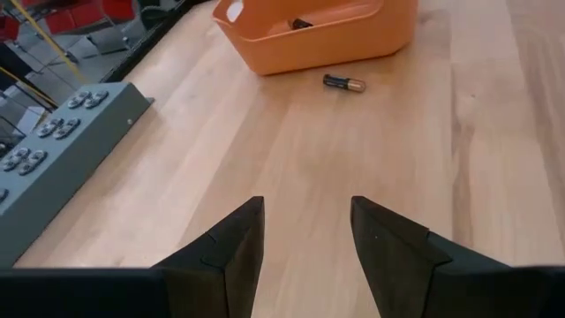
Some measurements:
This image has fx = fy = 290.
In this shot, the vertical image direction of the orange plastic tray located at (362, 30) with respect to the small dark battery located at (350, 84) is up.
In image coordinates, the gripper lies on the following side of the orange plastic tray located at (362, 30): left.
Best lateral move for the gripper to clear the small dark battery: left.
